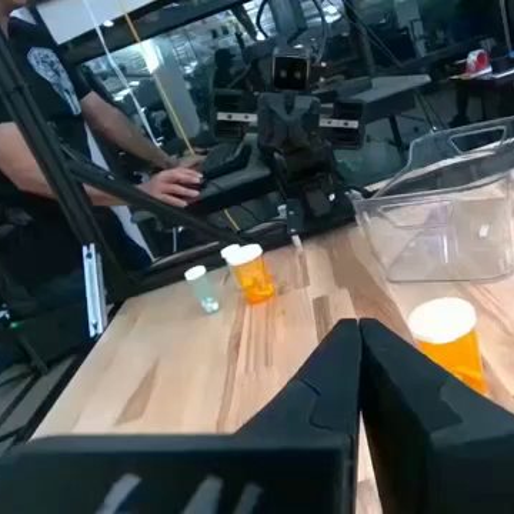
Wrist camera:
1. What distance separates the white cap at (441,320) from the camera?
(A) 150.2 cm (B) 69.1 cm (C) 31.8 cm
(C) 31.8 cm
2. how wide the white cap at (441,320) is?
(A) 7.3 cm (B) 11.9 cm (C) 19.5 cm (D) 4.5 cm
(D) 4.5 cm
